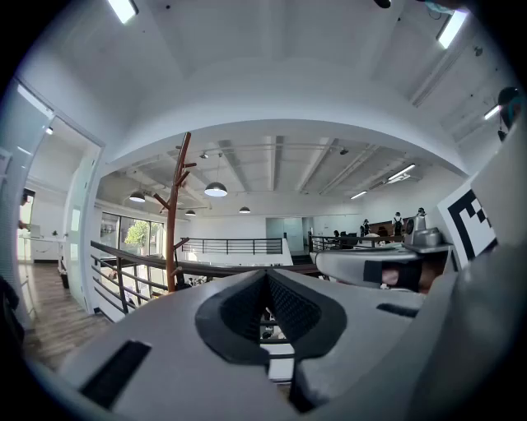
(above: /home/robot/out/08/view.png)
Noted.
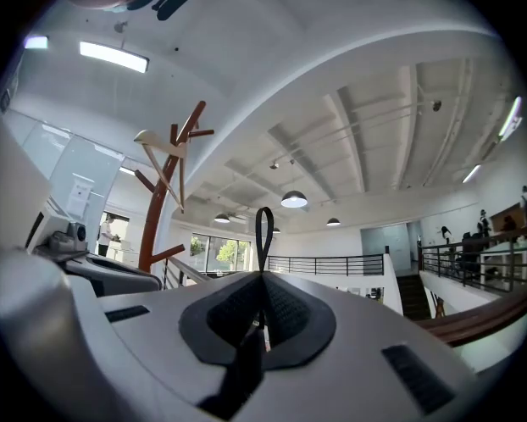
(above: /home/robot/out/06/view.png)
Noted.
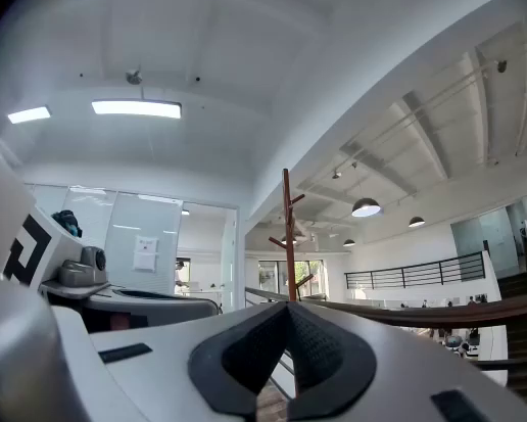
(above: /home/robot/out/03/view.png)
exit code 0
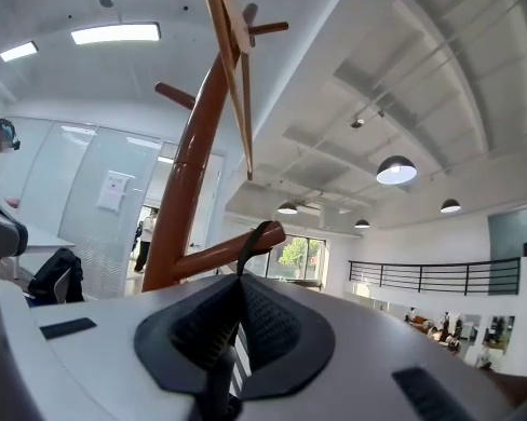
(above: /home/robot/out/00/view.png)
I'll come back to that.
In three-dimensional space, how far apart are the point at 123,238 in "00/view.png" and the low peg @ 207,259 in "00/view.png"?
232.4 cm
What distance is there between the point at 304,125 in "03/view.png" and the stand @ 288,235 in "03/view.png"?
125.4 cm
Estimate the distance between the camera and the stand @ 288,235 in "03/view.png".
68.7 cm
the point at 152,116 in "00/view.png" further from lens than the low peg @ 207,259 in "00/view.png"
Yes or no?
yes
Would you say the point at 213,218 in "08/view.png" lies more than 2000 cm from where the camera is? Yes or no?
no
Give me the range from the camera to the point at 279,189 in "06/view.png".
474.8 cm
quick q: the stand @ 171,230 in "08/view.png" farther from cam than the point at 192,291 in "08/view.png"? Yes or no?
yes
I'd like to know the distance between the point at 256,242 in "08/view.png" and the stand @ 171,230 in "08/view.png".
613.8 cm
